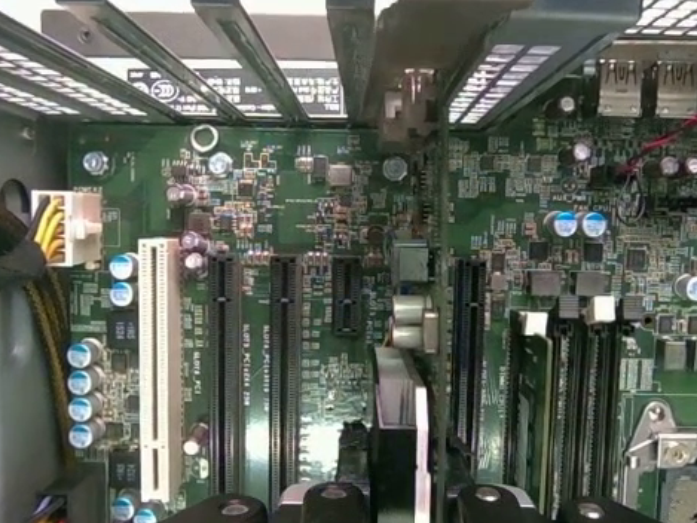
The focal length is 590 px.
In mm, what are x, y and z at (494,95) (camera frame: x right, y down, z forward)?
(36, -41, 145)

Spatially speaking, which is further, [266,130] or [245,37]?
[266,130]

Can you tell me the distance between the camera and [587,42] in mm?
97

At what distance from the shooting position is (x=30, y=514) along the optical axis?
18.2cm

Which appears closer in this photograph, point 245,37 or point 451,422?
point 245,37

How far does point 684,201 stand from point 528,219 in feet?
0.17

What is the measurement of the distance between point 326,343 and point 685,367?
0.12m

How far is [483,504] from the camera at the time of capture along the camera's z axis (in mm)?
102

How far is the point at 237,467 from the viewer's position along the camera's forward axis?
203 mm

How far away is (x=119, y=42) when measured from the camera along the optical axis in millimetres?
110

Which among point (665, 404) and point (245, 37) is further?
point (665, 404)

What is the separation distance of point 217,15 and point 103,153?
0.401 ft

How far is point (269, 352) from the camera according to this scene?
201 millimetres

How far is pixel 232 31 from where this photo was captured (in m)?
0.10

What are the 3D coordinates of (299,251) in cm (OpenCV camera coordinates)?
(-1.6, -0.3, 19.9)

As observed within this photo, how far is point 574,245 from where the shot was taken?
196 mm

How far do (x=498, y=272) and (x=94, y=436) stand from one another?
147mm
